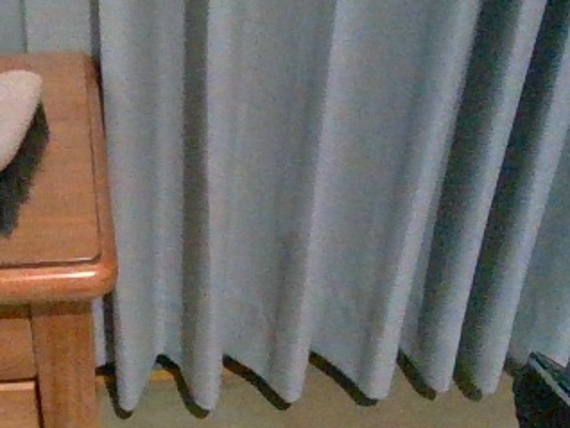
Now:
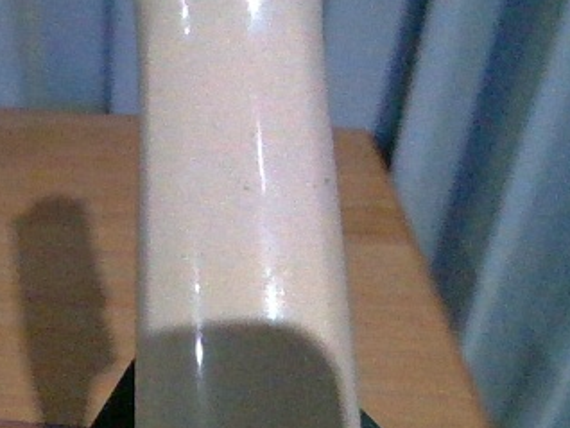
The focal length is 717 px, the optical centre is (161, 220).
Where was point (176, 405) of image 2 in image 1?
moved
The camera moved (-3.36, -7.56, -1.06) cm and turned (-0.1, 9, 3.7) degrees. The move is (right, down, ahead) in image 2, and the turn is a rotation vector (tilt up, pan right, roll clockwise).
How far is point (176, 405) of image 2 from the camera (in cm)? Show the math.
Match in image 1: it moved, so can't triangulate
Depth by eye ≈ 7.1 cm
